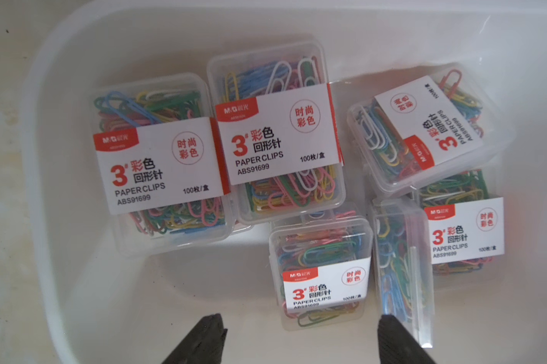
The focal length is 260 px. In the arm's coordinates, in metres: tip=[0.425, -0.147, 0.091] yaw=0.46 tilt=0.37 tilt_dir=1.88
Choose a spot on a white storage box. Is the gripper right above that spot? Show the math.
White storage box: pixel (546, 57)
Spot straight below the gripper: (290, 288)
Error right in the image ≈ 0.117 m
Error up in the image ≈ 0.103 m
Image right, in the arm's axes = (cos(yaw), sin(yaw)) = (cos(0.46), sin(0.46)) = (0.896, 0.444)
Image up, in the arm's axes = (-sin(yaw), cos(yaw)) = (-0.444, 0.896)
Move = error right · image right + error up · image up = 0.117 · (0.896, 0.444) + 0.103 · (-0.444, 0.896) = (0.059, 0.144) m
Goal = tip + move = (0.425, -0.147) + (0.059, 0.144) = (0.484, -0.003) m
Length of the move = √(0.059² + 0.144²) = 0.156 m
Lined up (within 0.02 m)? 0.156 ≥ 0.02, so no
